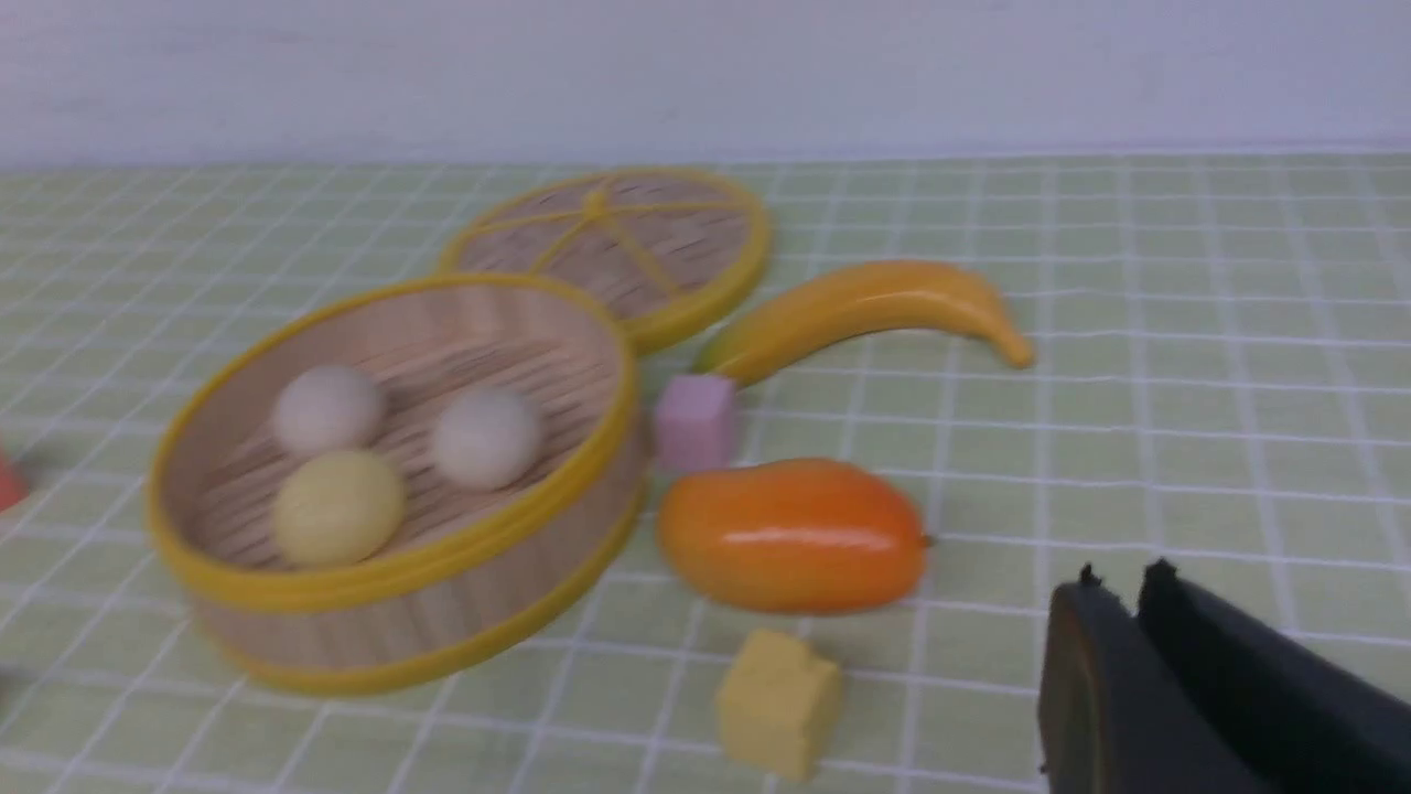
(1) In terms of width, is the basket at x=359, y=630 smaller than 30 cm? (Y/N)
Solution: Y
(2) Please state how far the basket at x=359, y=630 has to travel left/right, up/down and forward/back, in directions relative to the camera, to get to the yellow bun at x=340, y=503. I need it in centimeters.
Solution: 2.0 cm to the left; 4.8 cm up; 3.0 cm forward
